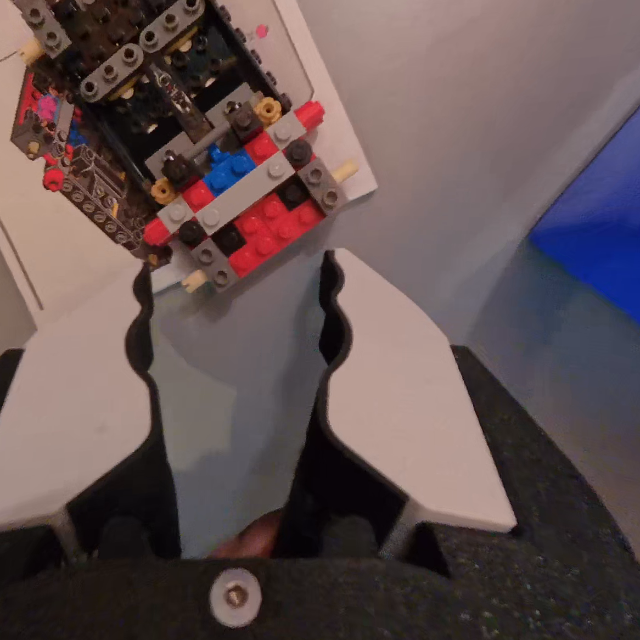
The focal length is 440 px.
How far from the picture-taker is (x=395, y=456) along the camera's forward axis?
0.243 ft

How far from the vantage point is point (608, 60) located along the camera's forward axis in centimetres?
14.9

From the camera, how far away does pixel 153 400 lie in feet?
0.249

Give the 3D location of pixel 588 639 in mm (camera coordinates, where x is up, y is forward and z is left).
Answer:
(-35, 58, -29)

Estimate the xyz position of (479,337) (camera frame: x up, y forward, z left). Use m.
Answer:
(-0.005, 0.160, -0.050)

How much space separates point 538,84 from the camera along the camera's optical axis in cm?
14.9

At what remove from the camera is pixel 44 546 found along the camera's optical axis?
57 mm

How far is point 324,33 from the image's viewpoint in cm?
14.0

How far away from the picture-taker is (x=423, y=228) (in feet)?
0.501

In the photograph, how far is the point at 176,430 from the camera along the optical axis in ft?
0.512

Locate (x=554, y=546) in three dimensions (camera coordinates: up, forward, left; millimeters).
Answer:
(-29, 66, -29)

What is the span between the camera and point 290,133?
0.129 metres
